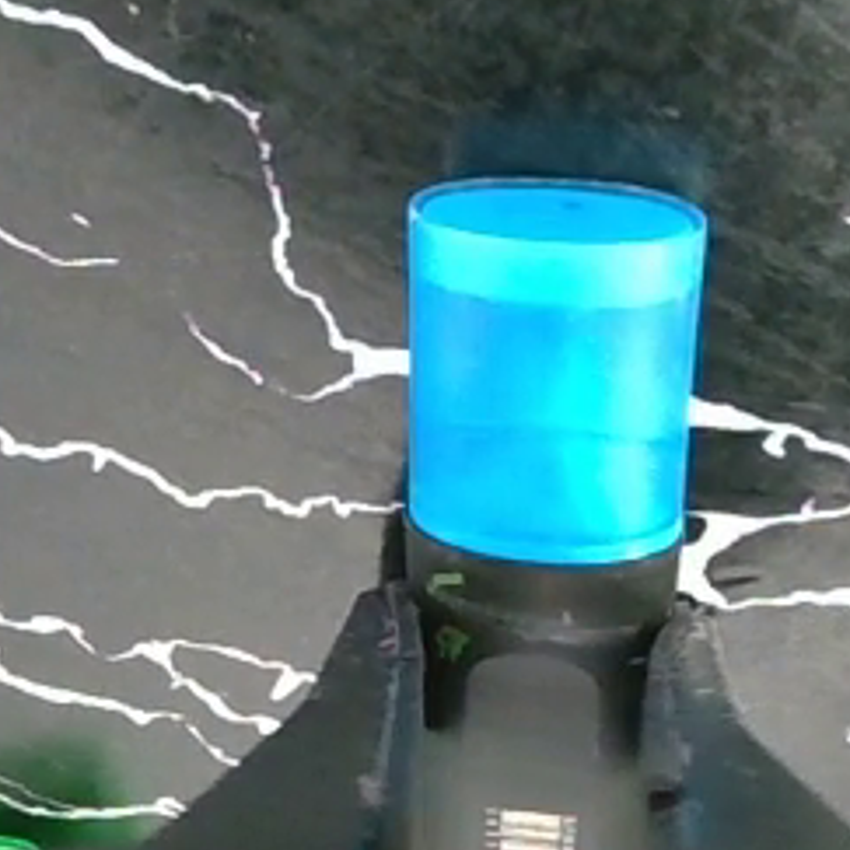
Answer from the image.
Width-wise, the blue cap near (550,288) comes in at 0.026 meters.
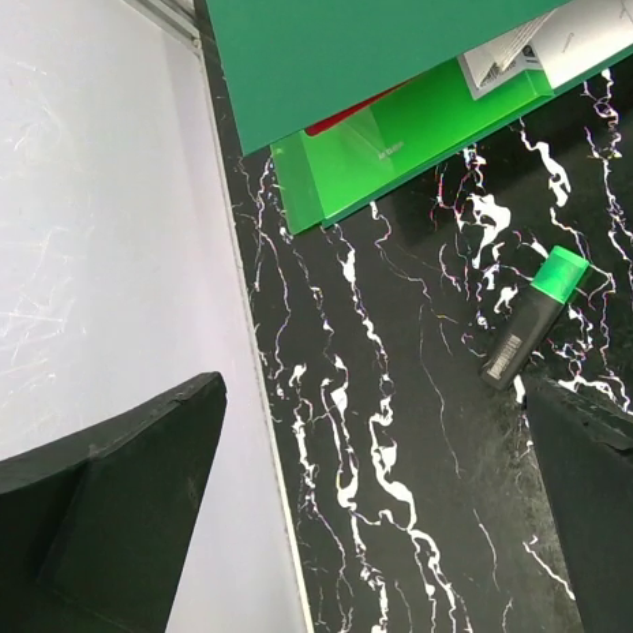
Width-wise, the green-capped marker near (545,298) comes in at 0.025 meters.
